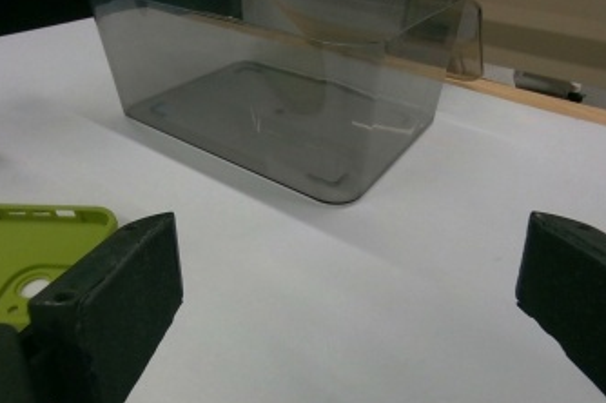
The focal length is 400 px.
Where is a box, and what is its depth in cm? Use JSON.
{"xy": [271, 73], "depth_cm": 21.4}
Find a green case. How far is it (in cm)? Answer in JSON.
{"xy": [4, 245], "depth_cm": 20.6}
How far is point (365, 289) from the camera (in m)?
0.196
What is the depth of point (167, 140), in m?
0.300
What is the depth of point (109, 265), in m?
0.070
